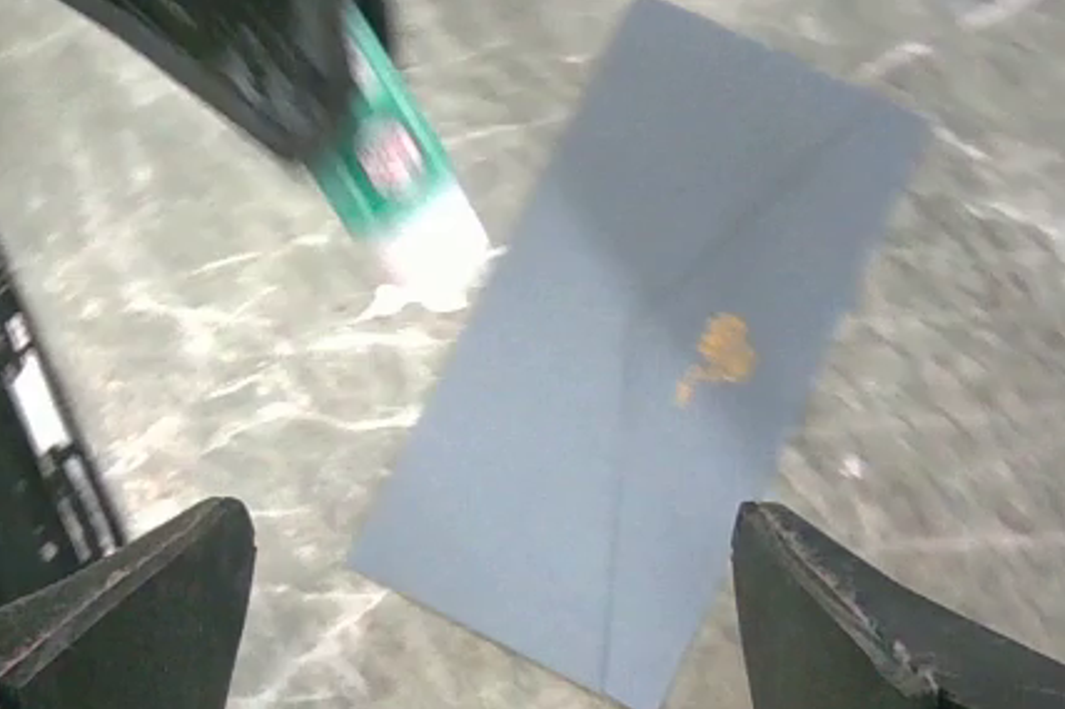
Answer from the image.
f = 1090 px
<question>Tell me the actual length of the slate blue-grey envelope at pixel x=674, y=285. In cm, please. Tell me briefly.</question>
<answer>About 22.0 cm, I think.</answer>
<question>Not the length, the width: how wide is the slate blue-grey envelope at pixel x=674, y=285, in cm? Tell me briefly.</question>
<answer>Best guess: 11.2 cm.</answer>
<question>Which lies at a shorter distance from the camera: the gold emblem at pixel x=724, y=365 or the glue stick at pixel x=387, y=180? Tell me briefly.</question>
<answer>The glue stick is nearer the lens.</answer>
